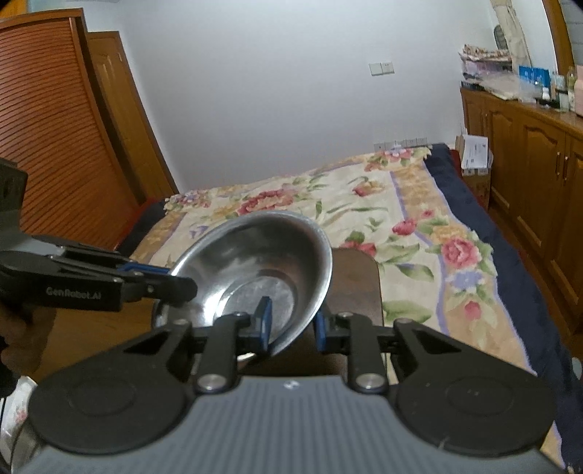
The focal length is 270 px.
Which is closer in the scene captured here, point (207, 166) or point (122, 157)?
point (122, 157)

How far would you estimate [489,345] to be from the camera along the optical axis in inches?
14.88

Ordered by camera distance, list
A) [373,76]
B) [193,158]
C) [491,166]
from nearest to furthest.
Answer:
[491,166] < [373,76] < [193,158]

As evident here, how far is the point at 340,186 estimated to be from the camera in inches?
42.97

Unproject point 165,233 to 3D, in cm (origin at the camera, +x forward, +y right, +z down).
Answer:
(115.6, -59.4, -2.5)

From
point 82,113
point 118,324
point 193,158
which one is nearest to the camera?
point 118,324

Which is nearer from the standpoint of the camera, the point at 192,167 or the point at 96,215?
the point at 96,215

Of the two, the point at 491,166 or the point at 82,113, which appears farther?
the point at 491,166

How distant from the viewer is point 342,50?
5.016 feet

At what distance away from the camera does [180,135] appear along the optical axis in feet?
6.881

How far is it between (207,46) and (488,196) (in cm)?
230.7

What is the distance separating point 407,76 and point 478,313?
1.758 m

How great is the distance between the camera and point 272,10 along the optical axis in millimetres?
1409

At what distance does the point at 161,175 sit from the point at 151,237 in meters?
1.272

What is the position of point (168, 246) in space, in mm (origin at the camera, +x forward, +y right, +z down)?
(1050, -525, 32)

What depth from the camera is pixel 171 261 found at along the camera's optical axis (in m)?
0.954

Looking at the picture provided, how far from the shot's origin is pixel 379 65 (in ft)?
5.064

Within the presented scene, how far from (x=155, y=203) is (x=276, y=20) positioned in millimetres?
1510

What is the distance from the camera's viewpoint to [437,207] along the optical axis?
0.781m

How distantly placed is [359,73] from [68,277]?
6.573 ft

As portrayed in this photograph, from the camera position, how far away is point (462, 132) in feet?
5.325

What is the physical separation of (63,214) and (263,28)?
1.742 metres

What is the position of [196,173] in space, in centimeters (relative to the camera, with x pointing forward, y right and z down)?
(229.6, -88.1, -60.0)
